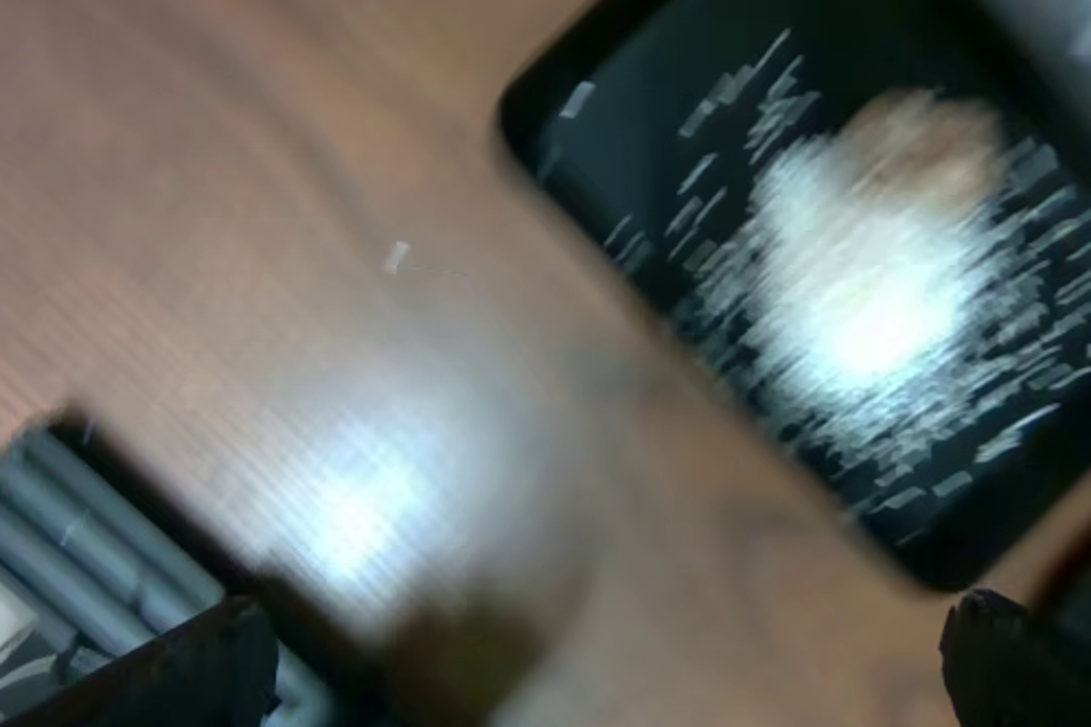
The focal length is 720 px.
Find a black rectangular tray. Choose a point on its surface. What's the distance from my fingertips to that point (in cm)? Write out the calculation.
Where the fingertips would meet: at (605, 631), depth ≈ 9.5 cm
Black rectangular tray: at (697, 73), depth ≈ 29.8 cm
Forward = object depth - fingertip depth = 29.8 - 9.5 = 20.3 cm
Right of the fingertips ≈ 3.7 cm
Down from the fingertips ≈ -16.3 cm
Straight-line distance = √(forward² + right² + down²) = √(20.3² + 3.7² + (-16.3)²) = 26.3 cm
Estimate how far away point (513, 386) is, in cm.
30.8
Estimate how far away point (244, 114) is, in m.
0.293
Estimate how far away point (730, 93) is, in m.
0.299
